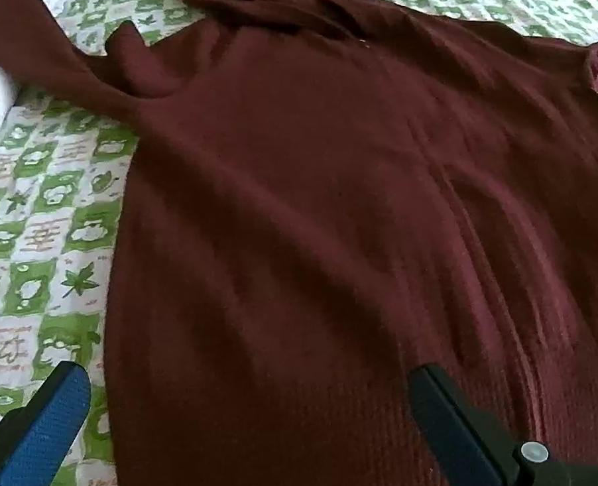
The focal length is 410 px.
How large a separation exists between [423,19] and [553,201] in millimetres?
275

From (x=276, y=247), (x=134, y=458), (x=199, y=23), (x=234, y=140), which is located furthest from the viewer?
(x=199, y=23)

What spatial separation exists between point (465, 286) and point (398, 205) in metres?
0.07

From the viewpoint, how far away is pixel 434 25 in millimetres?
415

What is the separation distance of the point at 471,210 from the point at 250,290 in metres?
0.17

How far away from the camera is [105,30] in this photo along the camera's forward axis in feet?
1.49

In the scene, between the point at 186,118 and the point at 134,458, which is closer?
the point at 134,458

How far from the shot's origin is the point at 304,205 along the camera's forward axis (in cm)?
26.8

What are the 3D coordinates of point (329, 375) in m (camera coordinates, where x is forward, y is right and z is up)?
(0.200, 0.016, -0.067)

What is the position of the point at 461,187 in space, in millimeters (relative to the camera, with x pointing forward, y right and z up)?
(288, 121, 41)

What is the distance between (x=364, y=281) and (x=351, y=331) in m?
0.03

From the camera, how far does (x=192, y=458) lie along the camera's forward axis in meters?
0.17

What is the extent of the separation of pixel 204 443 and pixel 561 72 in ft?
1.64

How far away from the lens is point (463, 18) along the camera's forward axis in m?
0.47

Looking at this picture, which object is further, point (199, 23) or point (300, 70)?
point (199, 23)

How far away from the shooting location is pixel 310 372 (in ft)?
0.66

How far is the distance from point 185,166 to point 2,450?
0.811 ft

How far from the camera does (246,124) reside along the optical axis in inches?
12.67

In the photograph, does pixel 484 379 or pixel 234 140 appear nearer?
pixel 484 379

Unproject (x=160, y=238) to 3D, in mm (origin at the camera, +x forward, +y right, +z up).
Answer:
(249, -87, 3)

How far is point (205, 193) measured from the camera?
270 millimetres

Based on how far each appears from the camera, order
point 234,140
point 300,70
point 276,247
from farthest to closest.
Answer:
point 300,70
point 234,140
point 276,247

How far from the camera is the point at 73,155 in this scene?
323 millimetres
